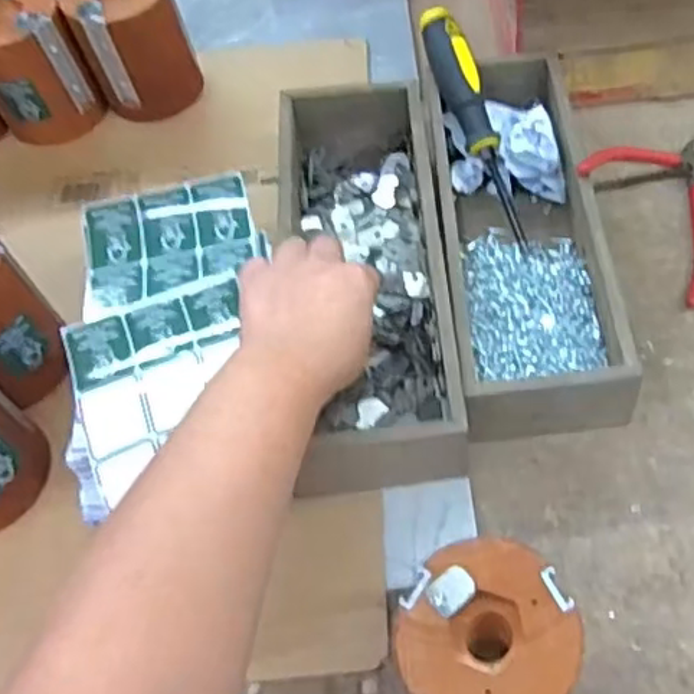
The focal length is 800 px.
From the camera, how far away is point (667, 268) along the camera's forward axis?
1.737ft

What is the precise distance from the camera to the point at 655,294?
52.0 centimetres

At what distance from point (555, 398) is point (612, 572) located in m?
0.101

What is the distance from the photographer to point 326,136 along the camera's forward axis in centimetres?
59.1

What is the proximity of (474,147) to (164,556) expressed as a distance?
368 mm

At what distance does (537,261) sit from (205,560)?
323mm

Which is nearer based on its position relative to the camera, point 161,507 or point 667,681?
point 161,507

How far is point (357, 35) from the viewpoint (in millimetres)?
694

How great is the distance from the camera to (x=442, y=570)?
35.5cm

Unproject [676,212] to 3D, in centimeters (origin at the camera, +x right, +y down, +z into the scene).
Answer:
(24.0, -9.8, 55.4)

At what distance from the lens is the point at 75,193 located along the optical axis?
0.637 metres

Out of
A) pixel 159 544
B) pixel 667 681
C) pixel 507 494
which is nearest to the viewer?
pixel 159 544

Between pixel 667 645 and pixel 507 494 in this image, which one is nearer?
pixel 667 645

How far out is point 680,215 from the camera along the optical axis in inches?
21.70

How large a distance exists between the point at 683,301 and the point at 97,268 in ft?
1.233

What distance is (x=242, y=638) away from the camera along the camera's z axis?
304mm

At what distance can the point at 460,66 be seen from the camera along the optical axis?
21.50 inches

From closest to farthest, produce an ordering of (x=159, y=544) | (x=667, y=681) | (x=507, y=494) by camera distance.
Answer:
(x=159, y=544), (x=667, y=681), (x=507, y=494)

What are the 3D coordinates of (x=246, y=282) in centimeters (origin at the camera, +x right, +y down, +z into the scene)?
(-5.3, -3.6, 44.3)

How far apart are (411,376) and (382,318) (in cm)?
4.8

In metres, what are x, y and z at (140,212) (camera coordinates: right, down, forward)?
(-0.128, -0.086, 0.517)

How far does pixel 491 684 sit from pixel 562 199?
13.24 inches
